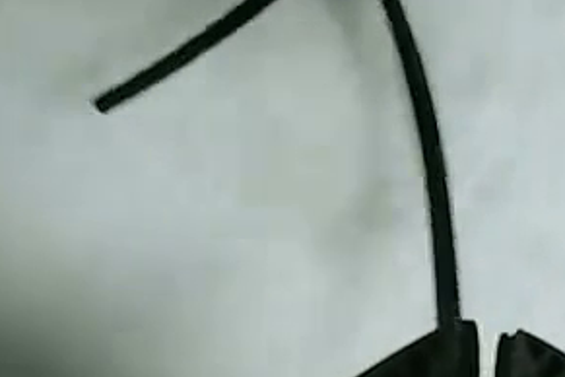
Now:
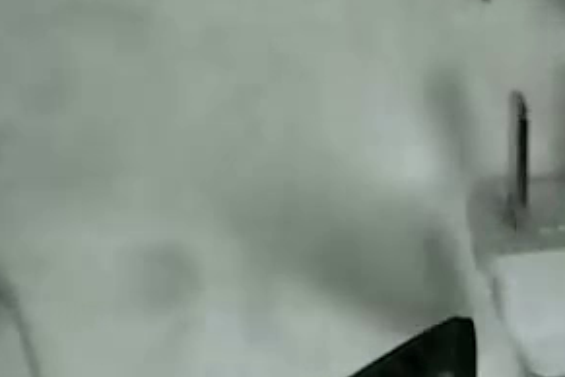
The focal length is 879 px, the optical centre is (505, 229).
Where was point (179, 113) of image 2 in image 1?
out of view
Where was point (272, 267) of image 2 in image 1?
out of view
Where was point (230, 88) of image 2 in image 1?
out of view
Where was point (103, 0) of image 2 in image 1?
out of view
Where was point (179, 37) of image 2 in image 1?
out of view
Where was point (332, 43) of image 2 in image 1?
out of view
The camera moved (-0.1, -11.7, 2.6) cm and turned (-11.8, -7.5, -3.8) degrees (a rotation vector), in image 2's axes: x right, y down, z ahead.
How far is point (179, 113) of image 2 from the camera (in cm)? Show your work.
Same point in image 1: out of view, so can't triangulate
Depth by eye ~ 11.1 cm
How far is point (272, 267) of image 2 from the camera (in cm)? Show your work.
Same point in image 1: out of view, so can't triangulate
Depth by eye ~ 12.1 cm
